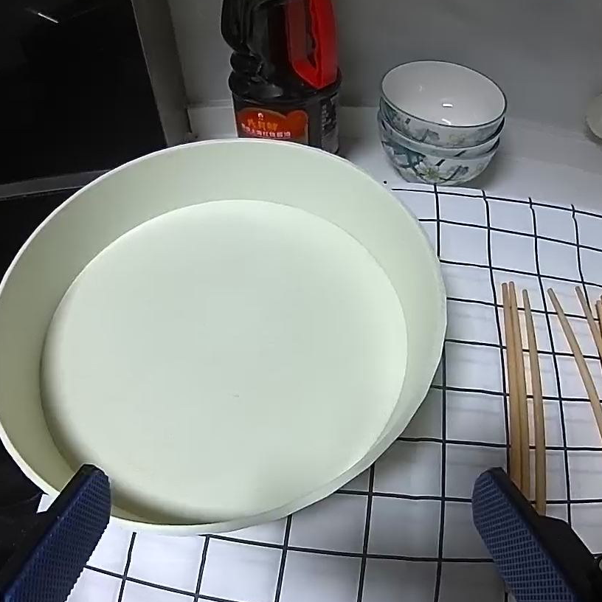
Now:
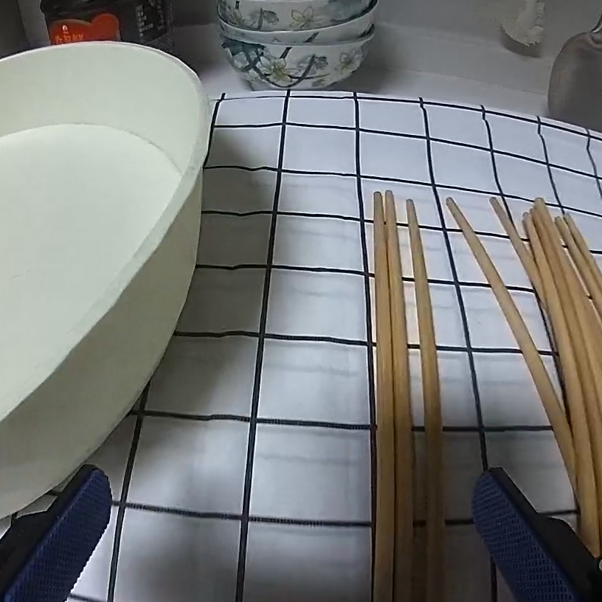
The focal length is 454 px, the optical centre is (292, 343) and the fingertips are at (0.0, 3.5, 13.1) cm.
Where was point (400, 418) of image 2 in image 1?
[523, 441]
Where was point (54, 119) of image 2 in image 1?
[259, 196]
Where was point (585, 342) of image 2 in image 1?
out of view
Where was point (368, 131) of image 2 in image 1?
[496, 230]
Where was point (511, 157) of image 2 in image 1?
[590, 250]
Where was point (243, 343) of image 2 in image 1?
[433, 392]
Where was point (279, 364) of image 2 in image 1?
[453, 407]
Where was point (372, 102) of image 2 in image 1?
[497, 202]
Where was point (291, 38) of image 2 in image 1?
[445, 153]
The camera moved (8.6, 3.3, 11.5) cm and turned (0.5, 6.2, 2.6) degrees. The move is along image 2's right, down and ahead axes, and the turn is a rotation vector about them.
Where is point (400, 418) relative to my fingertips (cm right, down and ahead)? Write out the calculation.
Same point in image 1: (523, 441)
Lens distortion: too large to triangulate
Estimated depth ≈ 17.7 cm
Right of the camera = (x − centre x) × depth / focal length = (400 − 292) × 17.7 / 454 = 4.2 cm
Down from the camera = (y − centre y) × depth / focal length = (418 − 343) × 17.7 / 454 = 2.9 cm
From the fingertips = (right, down, depth) − fingertips = (4.2, 2.9, 17.7) − (0.0, 3.5, 13.1) = (4.2, -0.6, 4.6) cm
Would closing now pinch that exact spot? no
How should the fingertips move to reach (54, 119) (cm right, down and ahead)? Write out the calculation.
Same point in image 1: (259, 196)
Lens distortion: too large to triangulate
Estimated depth ≈ 24.6 cm
Right of the camera ≈ -15.9 cm
Down from the camera ≈ -15.0 cm
From the fingertips = (right, down, depth) − fingertips = (-15.9, -15.0, 24.6) − (0.0, 3.5, 13.1) = (-15.9, -18.5, 11.5) cm
Would closing now pinch that exact spot? no
